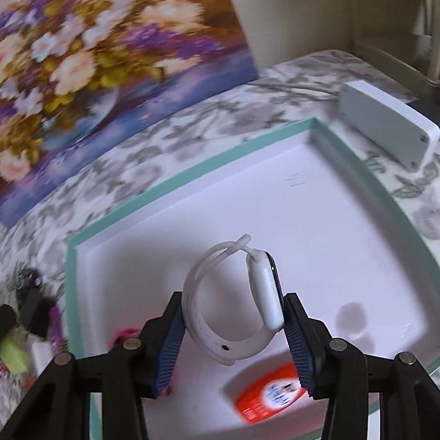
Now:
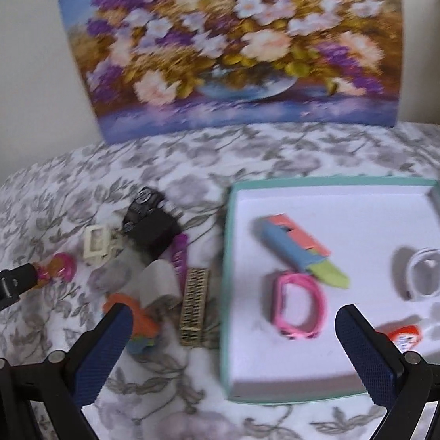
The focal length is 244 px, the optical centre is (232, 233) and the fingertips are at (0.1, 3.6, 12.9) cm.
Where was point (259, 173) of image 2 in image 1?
[100, 213]
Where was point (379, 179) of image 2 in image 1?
[227, 155]
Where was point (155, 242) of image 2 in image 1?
[32, 323]
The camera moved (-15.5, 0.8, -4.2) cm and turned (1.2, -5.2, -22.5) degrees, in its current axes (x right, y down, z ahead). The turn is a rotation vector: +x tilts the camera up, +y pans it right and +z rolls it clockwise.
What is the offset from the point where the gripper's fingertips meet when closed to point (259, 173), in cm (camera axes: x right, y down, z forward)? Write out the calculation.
Same point in image 1: (100, 213)
Lens distortion: too large to triangulate
Estimated depth ≈ 32.1 cm
Right of the camera ≈ 3.6 cm
Down from the camera ≈ -8.1 cm
From the fingertips = (right, down, depth) - fingertips = (3.6, -8.1, 32.1) - (0.1, 3.6, 12.9) = (3.5, -11.7, 19.2) cm
Between the fingers? no
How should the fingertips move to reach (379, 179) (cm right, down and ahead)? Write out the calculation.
Same point in image 1: (227, 155)
Lens distortion: too large to triangulate
Estimated depth ≈ 26.4 cm
Right of the camera ≈ 18.7 cm
Down from the camera ≈ -6.8 cm
From the fingertips = (right, down, depth) - fingertips = (18.7, -6.8, 26.4) - (0.1, 3.6, 12.9) = (18.6, -10.4, 13.5) cm
Between the fingers? no
